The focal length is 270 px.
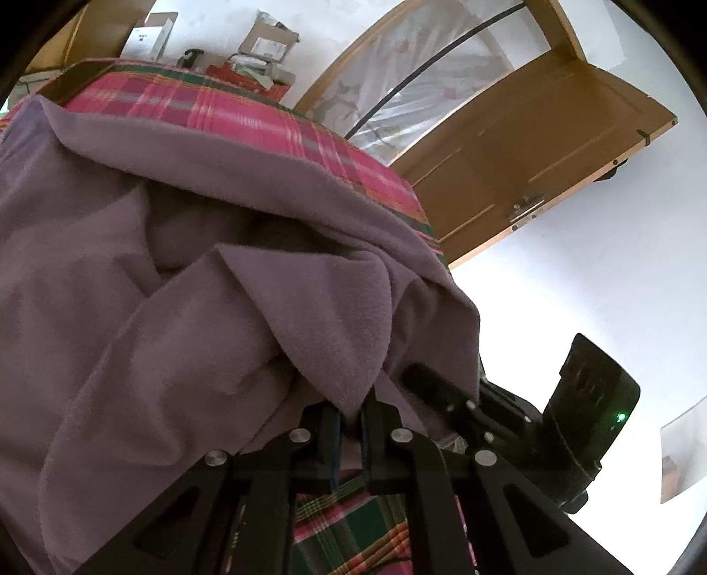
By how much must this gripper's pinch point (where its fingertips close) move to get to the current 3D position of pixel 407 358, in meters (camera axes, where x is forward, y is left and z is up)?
(0.041, -0.037, 0.004)

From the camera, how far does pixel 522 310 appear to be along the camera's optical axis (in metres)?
1.102

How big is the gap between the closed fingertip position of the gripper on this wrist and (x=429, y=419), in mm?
54

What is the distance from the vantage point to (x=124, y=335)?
0.089 meters

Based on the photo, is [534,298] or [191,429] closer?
[191,429]

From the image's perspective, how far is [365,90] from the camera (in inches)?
47.01

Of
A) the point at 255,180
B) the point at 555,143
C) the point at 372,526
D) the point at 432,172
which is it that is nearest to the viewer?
the point at 255,180

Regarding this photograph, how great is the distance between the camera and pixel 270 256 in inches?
4.46

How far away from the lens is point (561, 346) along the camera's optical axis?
0.957 meters

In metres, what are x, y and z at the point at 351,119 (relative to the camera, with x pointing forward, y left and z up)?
(1.381, -0.002, 1.185)

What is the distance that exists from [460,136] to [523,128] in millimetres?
428

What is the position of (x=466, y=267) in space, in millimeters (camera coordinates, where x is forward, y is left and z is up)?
(1368, -628, 234)

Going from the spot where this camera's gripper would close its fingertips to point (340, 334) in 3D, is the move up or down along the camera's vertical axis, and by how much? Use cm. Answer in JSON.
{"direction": "up", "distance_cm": 2.5}

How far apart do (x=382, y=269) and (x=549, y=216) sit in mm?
1380

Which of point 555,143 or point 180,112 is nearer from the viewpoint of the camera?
point 180,112

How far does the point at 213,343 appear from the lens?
0.335ft

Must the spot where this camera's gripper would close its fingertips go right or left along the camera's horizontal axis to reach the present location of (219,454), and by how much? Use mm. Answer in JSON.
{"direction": "left", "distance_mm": 39}

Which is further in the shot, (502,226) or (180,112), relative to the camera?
(502,226)

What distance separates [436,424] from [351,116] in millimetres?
1757

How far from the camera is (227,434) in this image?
10.8 centimetres

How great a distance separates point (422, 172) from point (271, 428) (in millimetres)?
1657

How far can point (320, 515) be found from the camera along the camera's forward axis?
0.483ft

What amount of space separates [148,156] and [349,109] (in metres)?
1.658

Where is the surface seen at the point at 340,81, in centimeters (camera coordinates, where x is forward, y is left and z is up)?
(112.4, 5.5, 129.1)

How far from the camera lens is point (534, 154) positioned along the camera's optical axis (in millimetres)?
836

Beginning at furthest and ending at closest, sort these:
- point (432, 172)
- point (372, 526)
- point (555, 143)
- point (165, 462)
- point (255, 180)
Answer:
1. point (432, 172)
2. point (555, 143)
3. point (372, 526)
4. point (255, 180)
5. point (165, 462)

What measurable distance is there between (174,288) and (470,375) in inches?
6.93
